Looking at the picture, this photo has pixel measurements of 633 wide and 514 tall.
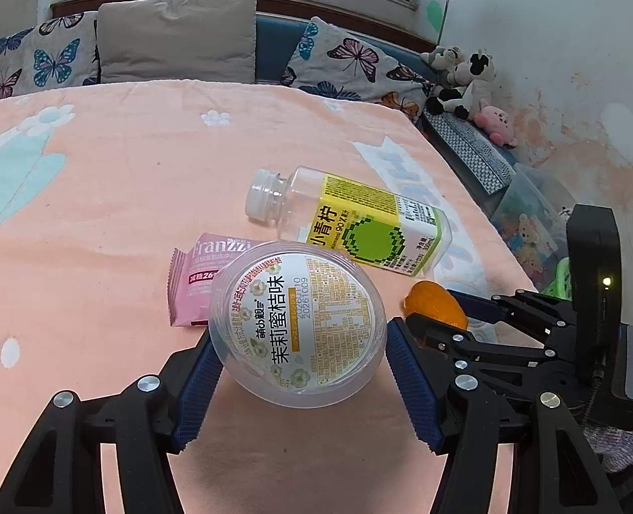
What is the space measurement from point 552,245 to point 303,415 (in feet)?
2.79

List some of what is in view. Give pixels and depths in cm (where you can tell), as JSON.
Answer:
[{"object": "plain grey pillow", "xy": [177, 38], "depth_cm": 76.5}, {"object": "clear plastic cup", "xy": [298, 330]}, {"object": "peach blanket", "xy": [130, 184], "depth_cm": 24.4}]

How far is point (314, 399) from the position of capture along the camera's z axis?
0.10 m

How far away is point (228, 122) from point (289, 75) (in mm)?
832

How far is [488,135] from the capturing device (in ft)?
3.46

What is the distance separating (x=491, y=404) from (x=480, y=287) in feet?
0.81

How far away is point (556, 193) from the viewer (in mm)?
869

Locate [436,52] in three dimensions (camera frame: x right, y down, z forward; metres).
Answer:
(0.563, -0.932, 1.123)

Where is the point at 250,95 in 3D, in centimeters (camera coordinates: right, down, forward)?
(-9.9, -24.5, 41.9)

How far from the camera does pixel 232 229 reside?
0.24 m

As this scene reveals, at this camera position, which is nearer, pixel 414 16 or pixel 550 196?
pixel 550 196

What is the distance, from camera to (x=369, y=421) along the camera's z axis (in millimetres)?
172

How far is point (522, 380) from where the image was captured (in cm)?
11.8

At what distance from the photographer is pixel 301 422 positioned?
0.16 meters

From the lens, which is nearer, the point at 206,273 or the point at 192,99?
the point at 206,273

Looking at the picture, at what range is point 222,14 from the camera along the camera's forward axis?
0.77 meters

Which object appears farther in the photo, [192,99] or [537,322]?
[192,99]

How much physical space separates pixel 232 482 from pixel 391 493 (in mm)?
93
